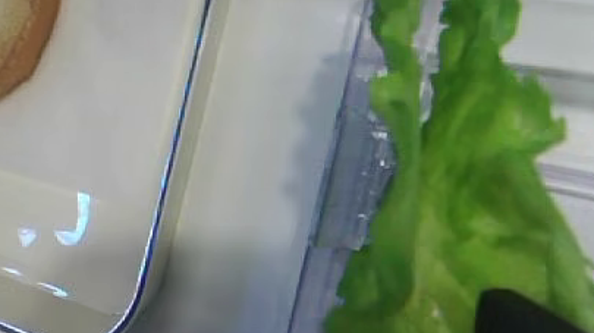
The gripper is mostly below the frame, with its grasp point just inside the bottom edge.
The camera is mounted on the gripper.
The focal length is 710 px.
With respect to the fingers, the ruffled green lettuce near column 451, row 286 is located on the right.
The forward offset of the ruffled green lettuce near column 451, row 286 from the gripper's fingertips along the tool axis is 8 millimeters.
